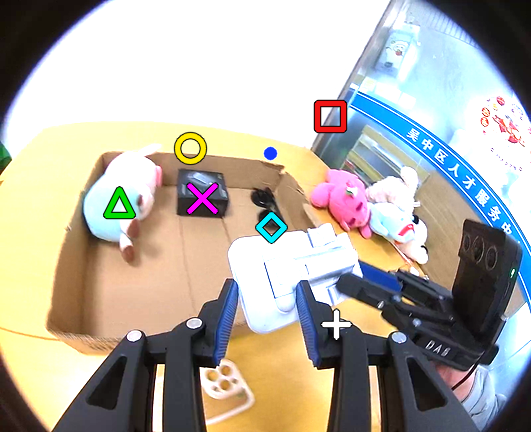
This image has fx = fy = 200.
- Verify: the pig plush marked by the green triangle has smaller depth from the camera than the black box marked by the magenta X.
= Yes
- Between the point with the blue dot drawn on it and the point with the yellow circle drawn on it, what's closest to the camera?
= point with the yellow circle drawn on it
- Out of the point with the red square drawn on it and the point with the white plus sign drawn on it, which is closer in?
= point with the white plus sign drawn on it
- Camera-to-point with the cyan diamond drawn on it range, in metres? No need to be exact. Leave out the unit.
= 0.44
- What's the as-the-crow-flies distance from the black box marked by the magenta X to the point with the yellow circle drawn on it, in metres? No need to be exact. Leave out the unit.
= 0.32
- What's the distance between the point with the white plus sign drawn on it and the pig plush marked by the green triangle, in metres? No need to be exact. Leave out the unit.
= 0.28
